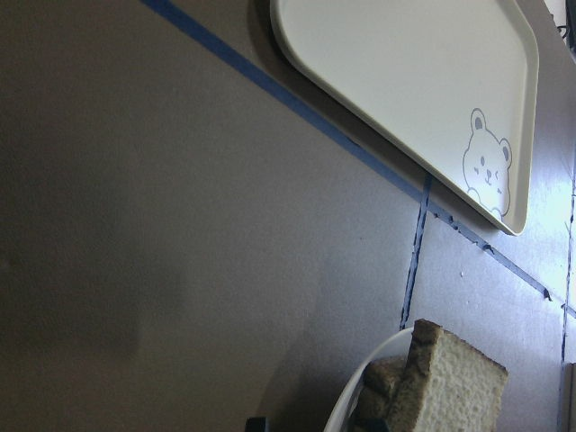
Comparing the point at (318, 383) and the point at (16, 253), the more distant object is the point at (318, 383).
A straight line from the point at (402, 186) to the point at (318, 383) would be 6.4 inches long.
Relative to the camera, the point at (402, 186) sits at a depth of 12.9 inches.
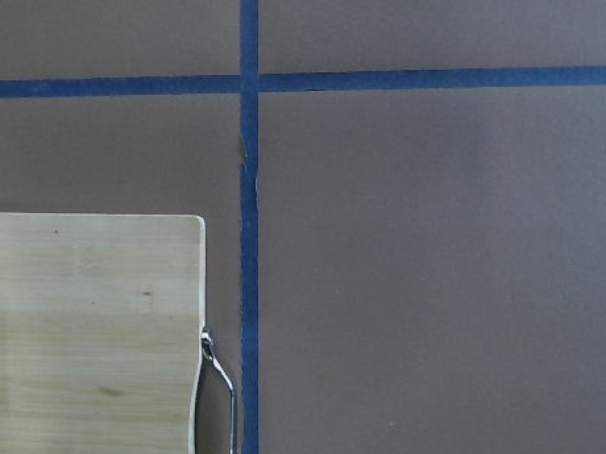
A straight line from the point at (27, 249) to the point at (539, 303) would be 11.3 inches long.
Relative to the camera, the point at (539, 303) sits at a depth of 13.6 inches.
